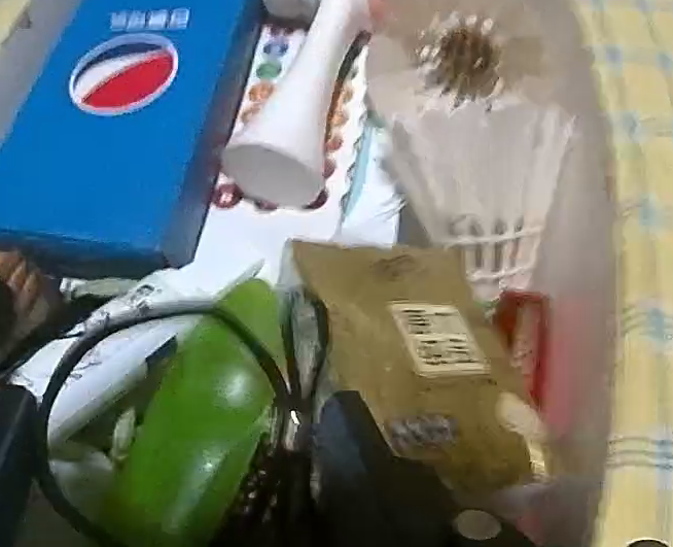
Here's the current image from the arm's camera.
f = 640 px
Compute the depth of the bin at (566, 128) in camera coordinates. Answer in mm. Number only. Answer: 184
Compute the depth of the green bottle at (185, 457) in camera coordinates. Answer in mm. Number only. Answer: 151
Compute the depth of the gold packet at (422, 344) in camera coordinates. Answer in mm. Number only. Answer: 144
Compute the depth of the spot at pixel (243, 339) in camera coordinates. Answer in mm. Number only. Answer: 161
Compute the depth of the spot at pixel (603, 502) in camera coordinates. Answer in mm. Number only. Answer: 182
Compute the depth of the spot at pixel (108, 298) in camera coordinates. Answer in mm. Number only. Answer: 178
